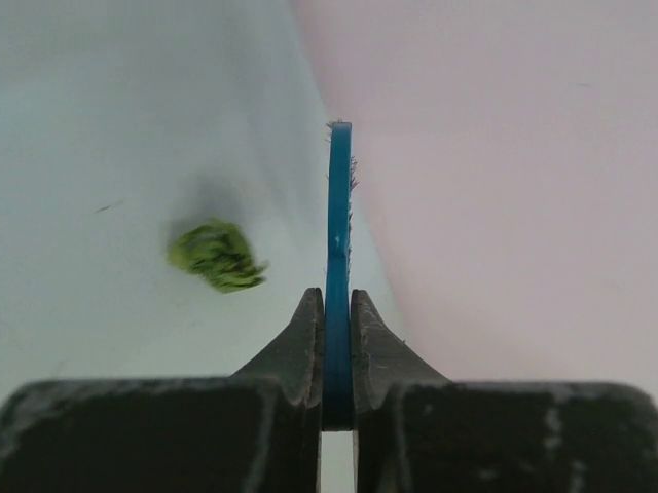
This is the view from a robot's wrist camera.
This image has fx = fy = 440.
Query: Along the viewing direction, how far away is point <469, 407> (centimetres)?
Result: 3.3 cm.
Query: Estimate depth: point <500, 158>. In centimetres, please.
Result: Around 27.9 cm.
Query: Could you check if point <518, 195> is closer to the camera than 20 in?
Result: Yes
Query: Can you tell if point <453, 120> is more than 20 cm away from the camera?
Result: Yes
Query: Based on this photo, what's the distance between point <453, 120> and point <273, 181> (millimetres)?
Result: About 120 mm.
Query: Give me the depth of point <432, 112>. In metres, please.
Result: Approximately 0.282 m.
